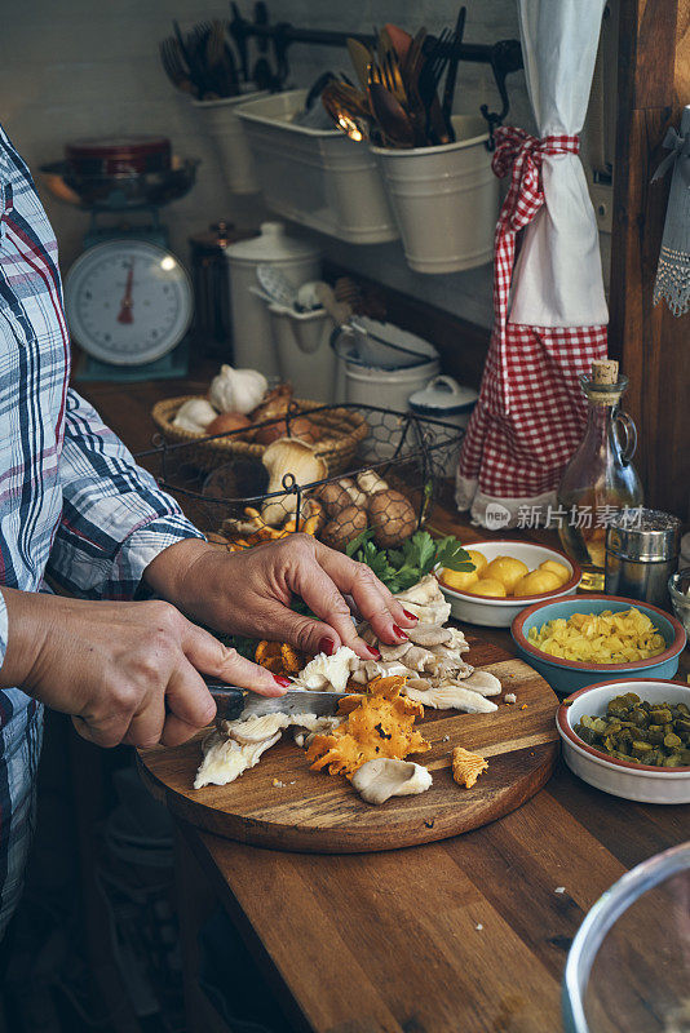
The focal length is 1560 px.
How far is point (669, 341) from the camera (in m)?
1.432
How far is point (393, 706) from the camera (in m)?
1.171
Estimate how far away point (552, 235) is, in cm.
143.1
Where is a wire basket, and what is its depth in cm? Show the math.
Position in the image: (310, 493)
Opposite edges: (171, 493), (447, 468)
Size in the image = sqrt((447 - 171)**2 + (493 - 468)**2) = 277 px
Physical size ~ 27.1 cm
Depth = focal length * physical size / size in the image = 1560 * 27.1 / 277 = 152.6 cm
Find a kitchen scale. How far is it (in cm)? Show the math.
Position in the image: (127, 261)
Opposite edges: (116, 140), (135, 380)
Size in the image = sqrt((135 - 116)**2 + (380 - 140)**2) = 241 px
Physical size ~ 32.3 cm
Depth = focal length * physical size / size in the image = 1560 * 32.3 / 241 = 209.1 cm
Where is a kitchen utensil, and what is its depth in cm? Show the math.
Position in the image: (340, 808)
Opposite edges: (173, 812), (557, 743)
Size in the image = sqrt((557 - 173)**2 + (812 - 743)**2) = 390 px
Physical size ~ 28.3 cm
Depth = focal length * physical size / size in the image = 1560 * 28.3 / 390 = 113.2 cm
